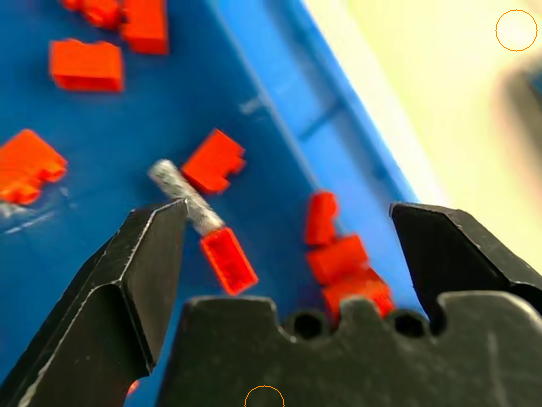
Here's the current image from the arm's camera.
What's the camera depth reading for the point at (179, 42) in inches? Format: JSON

{"result_in": 8.1}

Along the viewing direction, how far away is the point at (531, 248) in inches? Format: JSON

{"result_in": 10.8}

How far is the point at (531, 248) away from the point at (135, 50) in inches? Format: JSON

{"result_in": 13.1}

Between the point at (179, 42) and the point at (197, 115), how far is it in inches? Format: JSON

{"result_in": 1.9}

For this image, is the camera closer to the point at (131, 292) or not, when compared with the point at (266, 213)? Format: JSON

{"result": true}

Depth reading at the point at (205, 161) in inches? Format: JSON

{"result_in": 7.3}

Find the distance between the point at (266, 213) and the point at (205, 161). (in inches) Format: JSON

{"result_in": 1.8}

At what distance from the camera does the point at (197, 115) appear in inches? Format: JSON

{"result_in": 7.9}

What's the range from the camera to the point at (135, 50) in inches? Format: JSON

{"result_in": 7.7}

